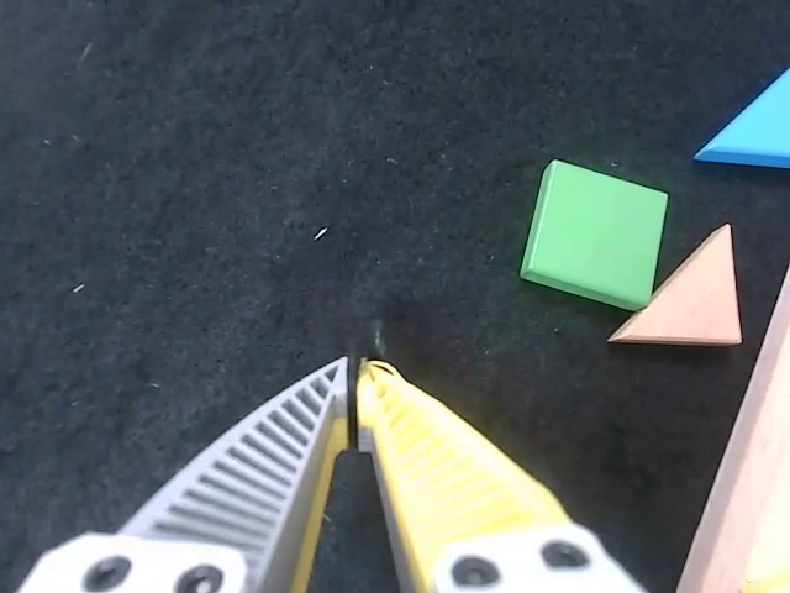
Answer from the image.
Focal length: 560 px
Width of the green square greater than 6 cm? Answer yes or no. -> No.
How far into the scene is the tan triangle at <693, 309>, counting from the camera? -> 15.4 cm.
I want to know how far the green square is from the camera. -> 15.5 cm.
